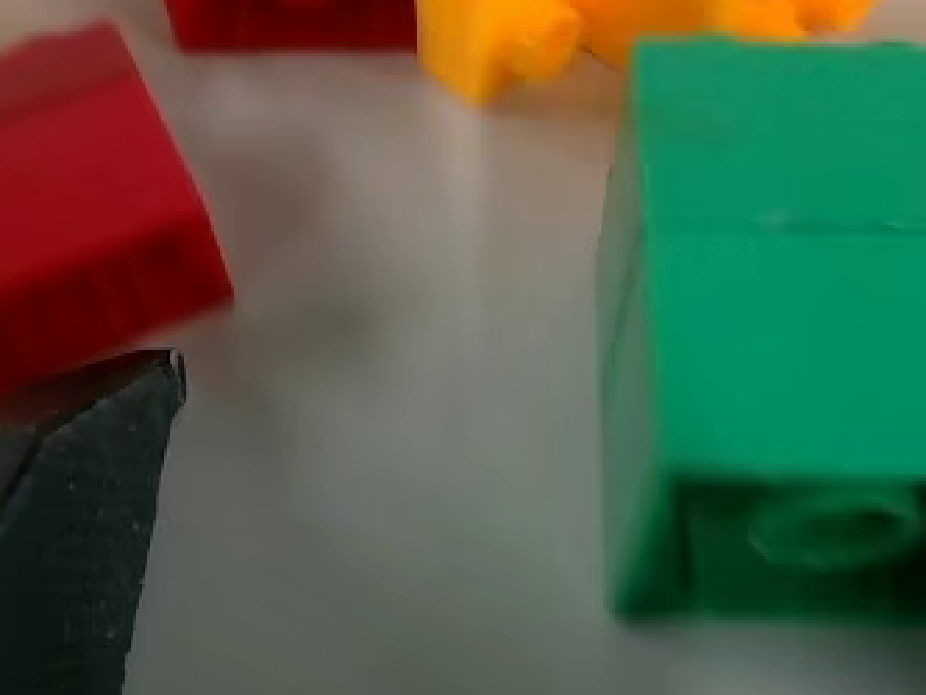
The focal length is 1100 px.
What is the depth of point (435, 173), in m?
0.118
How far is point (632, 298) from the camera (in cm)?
8.4
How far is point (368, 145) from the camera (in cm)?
12.1
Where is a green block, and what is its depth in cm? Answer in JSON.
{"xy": [855, 329], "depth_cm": 7.5}
